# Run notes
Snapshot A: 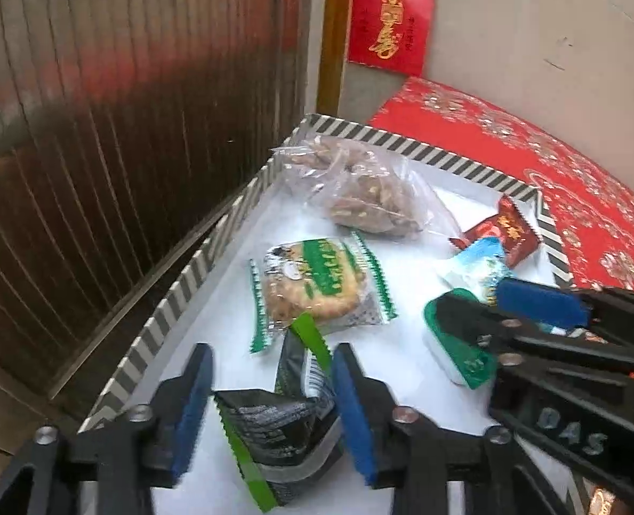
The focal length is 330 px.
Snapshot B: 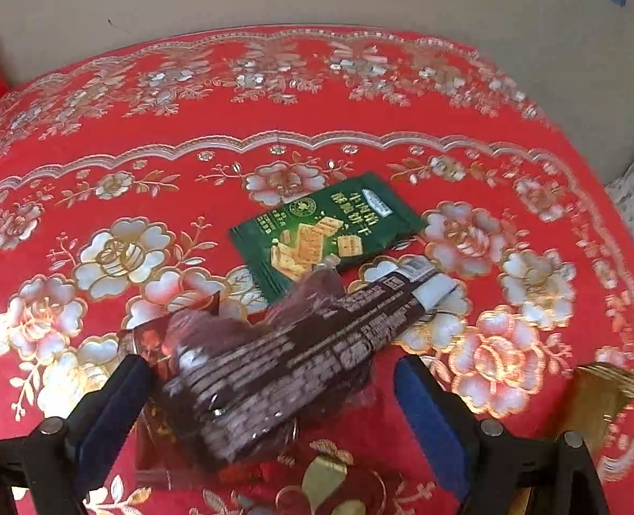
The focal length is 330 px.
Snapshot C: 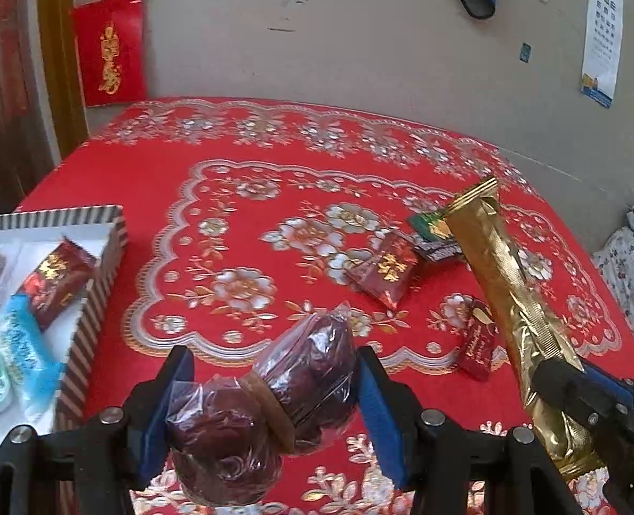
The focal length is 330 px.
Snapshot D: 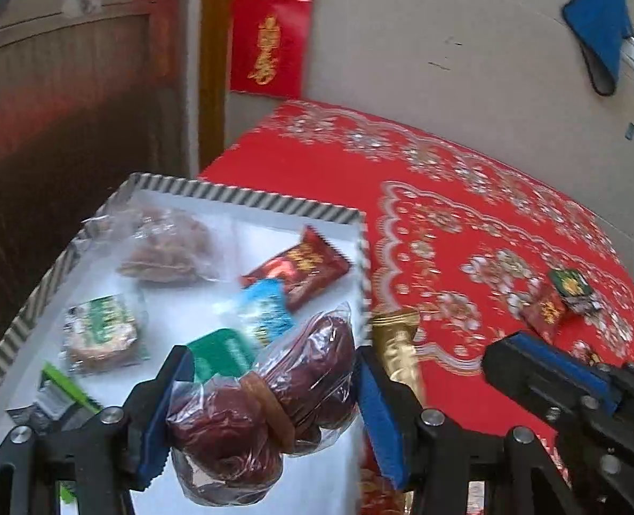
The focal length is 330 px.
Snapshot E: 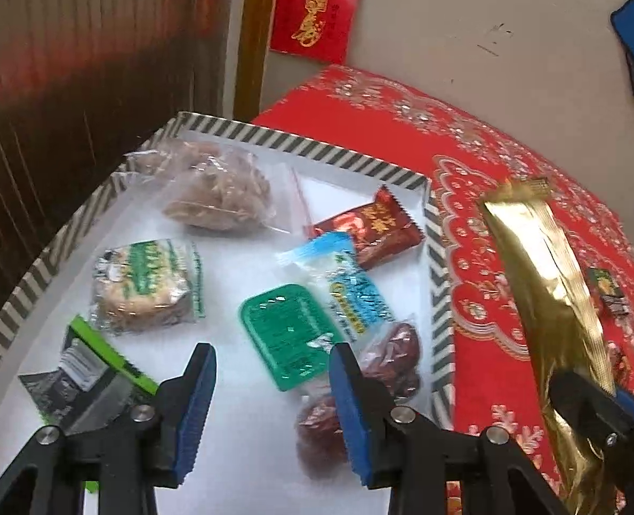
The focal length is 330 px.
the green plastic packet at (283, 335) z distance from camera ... 6.2 in.
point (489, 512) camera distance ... 1.8 in.
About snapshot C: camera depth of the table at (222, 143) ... 17.2 in.
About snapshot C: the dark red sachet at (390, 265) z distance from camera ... 10.8 in.
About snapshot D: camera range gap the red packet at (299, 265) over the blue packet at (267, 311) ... 1.5 in.
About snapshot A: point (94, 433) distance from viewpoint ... 2.4 in.
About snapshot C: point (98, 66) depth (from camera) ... 20.1 in.
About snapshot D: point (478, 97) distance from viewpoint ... 23.5 in.
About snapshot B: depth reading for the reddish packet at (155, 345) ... 4.3 in.
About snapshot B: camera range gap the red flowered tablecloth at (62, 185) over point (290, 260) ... 1.3 in.
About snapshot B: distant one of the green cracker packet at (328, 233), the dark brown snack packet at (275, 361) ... The green cracker packet.
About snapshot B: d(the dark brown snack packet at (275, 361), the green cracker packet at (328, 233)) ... 3.4 in.
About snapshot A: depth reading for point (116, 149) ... 11.2 in.
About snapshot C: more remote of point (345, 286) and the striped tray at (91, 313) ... Point (345, 286).
